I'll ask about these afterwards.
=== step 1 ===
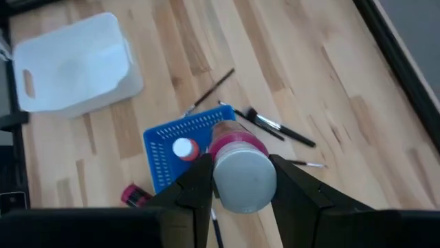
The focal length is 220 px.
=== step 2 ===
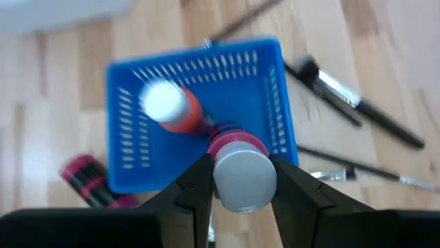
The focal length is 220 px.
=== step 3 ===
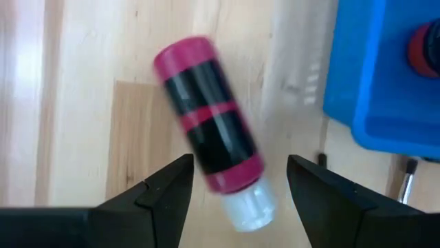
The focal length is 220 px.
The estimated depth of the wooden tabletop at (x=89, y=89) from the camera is 0.14 m.
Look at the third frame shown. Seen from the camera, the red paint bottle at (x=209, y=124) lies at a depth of 0.11 m.
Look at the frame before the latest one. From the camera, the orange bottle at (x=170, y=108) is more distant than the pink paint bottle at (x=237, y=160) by 0.05 m.
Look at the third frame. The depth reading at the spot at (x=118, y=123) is 0.14 m.
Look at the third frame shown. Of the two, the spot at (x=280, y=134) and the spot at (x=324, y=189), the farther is the spot at (x=280, y=134).
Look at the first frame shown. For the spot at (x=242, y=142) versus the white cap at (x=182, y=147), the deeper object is the white cap at (x=182, y=147).
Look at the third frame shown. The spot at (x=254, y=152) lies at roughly 0.11 m from the camera.
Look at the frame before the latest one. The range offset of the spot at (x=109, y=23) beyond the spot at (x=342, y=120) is 0.05 m.
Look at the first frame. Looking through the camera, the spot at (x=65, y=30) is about 0.41 m away.
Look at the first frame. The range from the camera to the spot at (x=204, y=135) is 0.42 m.
